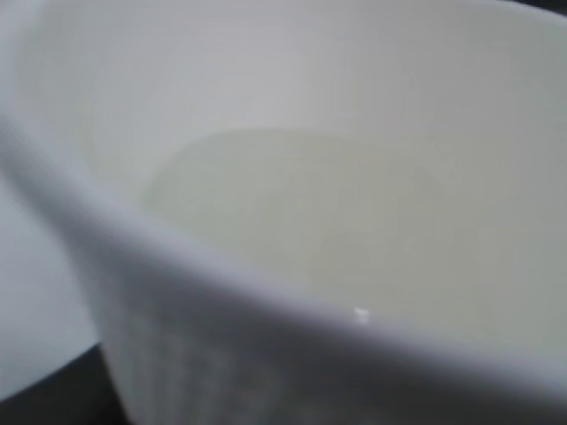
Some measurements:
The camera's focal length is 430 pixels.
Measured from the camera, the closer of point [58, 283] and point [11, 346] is point [11, 346].
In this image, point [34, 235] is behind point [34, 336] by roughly 52 millimetres.
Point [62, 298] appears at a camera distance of 234 millimetres.
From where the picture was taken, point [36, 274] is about 243 millimetres away.
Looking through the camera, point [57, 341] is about 214 millimetres away.
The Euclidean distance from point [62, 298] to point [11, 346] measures 33 millimetres.
